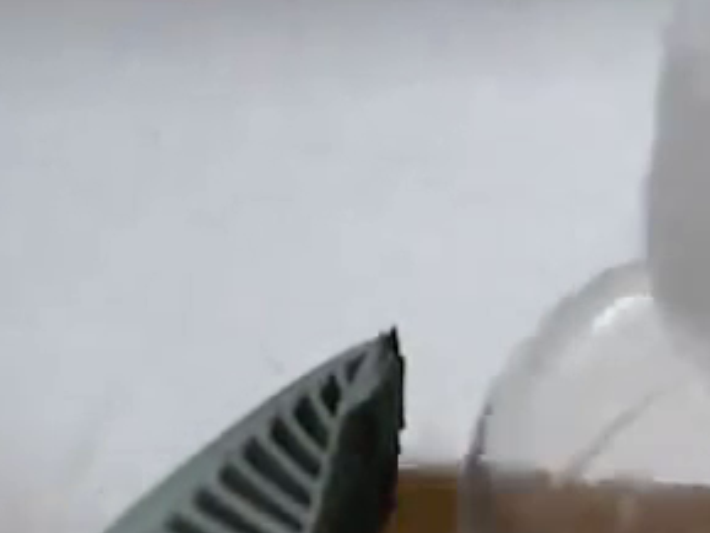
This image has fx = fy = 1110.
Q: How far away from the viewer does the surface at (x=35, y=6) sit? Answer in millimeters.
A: I'd say 315 millimeters.
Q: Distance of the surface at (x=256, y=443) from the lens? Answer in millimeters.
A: Roughly 105 millimeters from the viewpoint.
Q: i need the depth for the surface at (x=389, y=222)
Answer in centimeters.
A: Approximately 25.1 centimeters.
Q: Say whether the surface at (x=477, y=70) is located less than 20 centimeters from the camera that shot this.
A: No
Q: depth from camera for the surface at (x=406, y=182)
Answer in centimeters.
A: Maybe 26.1 centimeters.
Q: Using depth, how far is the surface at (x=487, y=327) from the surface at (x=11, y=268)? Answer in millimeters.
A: Looks like 98 millimeters.
